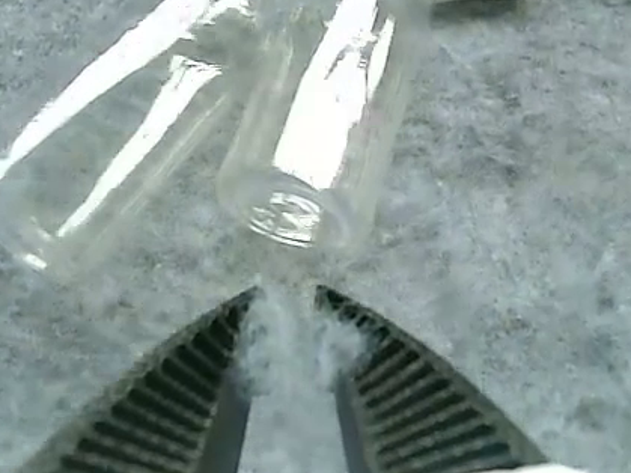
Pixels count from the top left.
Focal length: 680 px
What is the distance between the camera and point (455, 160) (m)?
I'd estimate 0.208 metres.
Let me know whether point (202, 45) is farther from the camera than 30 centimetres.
No.
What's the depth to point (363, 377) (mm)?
The depth is 111 millimetres.
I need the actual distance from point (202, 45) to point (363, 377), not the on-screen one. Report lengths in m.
It's about 0.138 metres.
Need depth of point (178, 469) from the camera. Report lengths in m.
It's 0.089 metres away.
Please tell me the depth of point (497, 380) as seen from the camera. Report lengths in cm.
The depth is 18.4 centimetres.
